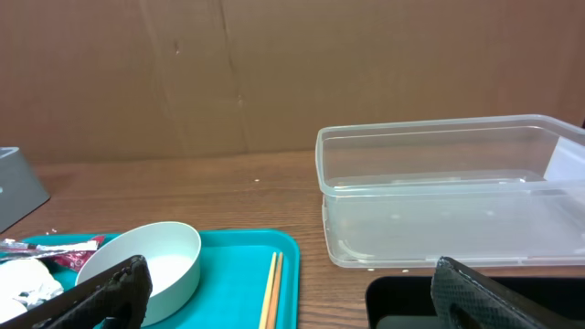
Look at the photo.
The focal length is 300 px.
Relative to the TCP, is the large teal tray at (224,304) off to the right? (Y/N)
N.
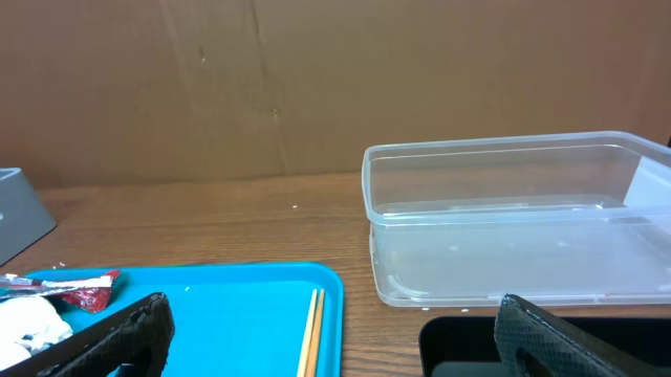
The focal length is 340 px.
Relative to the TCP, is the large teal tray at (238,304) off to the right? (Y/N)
N.
